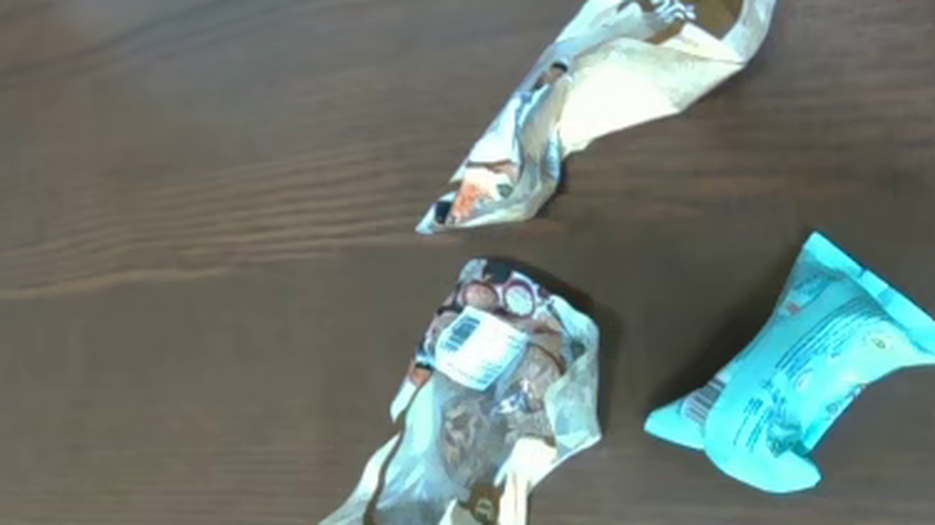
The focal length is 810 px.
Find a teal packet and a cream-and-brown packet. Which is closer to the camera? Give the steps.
Teal packet: at (844, 332), depth ≈ 34.8 cm
Cream-and-brown packet: at (662, 36), depth ≈ 40.6 cm
Depths: 34.8 < 40.6
Answer: teal packet
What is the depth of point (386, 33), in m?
0.544
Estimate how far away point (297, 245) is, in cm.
51.4
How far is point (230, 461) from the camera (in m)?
0.482
